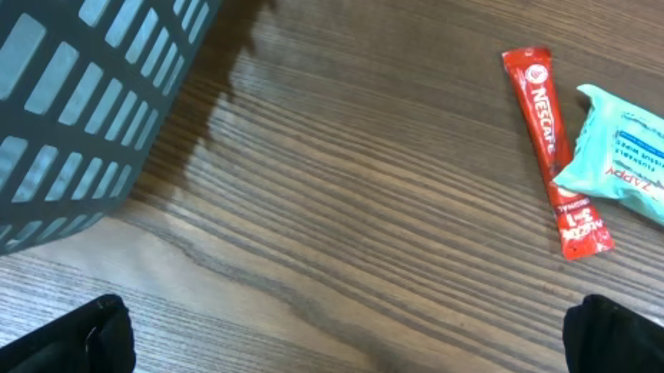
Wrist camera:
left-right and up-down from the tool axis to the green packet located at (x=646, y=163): Right: 192 millimeters / down: 67 millimeters.
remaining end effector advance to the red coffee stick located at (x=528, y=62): 261 millimeters.
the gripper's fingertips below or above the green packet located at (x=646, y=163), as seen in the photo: Below.
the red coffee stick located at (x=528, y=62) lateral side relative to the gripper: Right.
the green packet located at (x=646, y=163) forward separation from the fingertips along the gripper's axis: 202 millimeters.
